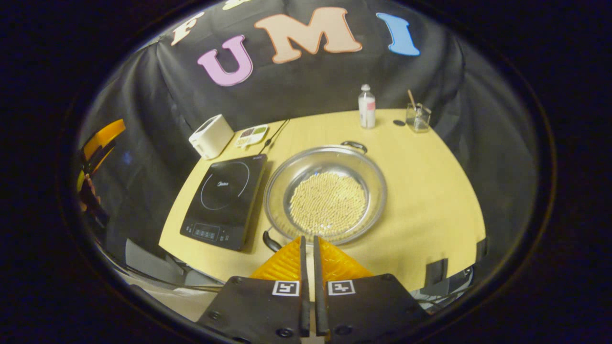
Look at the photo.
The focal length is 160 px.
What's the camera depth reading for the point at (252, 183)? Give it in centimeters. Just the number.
41.0
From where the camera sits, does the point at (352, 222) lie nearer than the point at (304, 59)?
yes
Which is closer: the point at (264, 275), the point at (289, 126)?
point at (264, 275)
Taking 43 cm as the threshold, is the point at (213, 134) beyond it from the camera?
yes
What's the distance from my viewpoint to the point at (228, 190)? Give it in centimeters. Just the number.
41.1
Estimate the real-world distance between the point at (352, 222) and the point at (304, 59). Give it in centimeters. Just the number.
67.0
